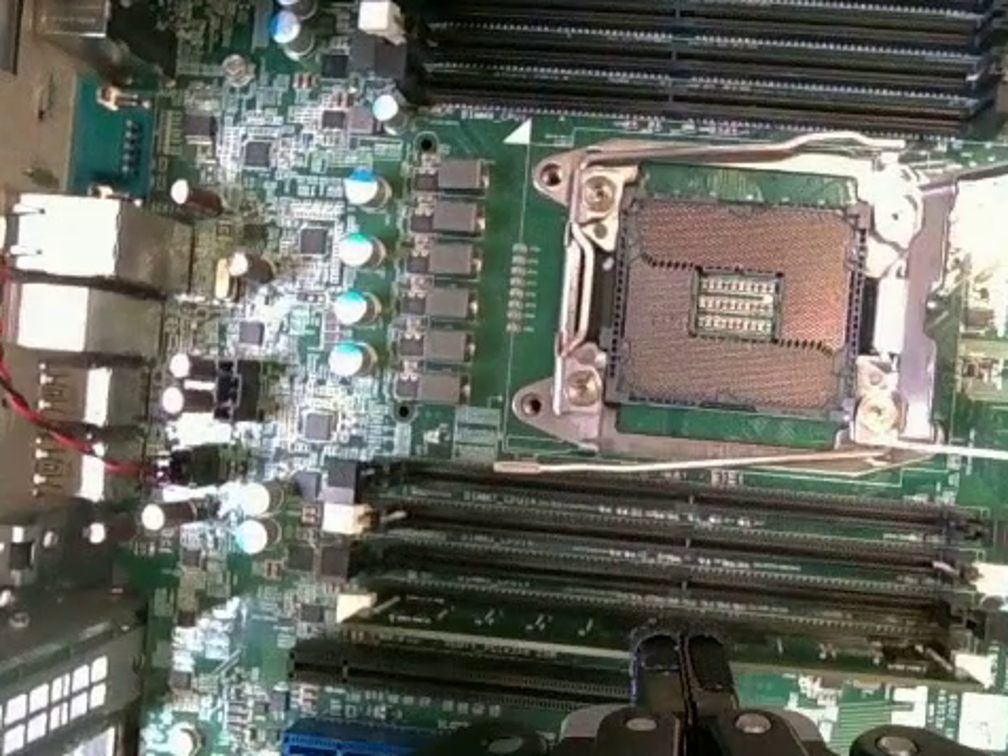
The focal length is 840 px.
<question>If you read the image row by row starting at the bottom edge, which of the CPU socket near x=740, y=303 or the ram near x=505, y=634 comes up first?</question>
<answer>The ram.</answer>
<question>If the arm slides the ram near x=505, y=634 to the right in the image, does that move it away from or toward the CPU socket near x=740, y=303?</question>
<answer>Toward.</answer>
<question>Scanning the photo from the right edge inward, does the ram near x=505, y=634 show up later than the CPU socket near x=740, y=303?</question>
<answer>Yes.</answer>
